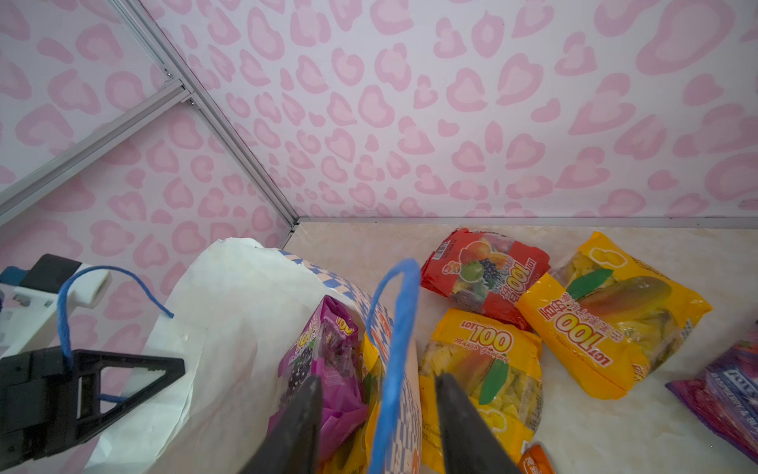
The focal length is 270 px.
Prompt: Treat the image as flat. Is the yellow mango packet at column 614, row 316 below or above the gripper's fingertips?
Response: Above.

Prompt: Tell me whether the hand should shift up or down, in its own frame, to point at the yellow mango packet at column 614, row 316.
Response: Down.

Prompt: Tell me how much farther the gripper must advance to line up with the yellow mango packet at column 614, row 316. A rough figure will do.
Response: 6in.

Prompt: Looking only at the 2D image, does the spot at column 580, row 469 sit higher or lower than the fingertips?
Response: Lower.

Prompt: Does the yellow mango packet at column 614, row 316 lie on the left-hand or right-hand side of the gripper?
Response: Right.

